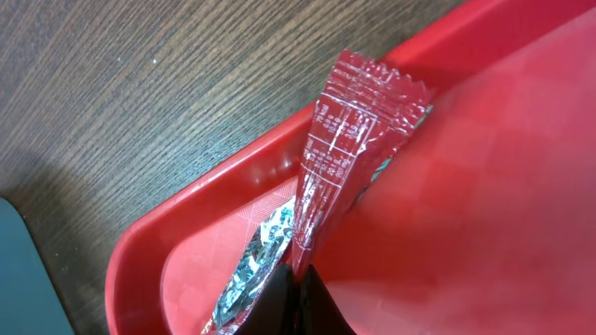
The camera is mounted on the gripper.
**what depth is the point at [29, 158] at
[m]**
~0.155 m.

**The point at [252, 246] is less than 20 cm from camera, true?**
Yes.

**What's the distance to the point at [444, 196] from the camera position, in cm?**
~8.0 cm.

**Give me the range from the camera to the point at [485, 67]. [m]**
~0.073 m.

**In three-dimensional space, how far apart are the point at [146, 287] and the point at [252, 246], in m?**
~0.056 m.

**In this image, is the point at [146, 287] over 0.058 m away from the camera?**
Yes.

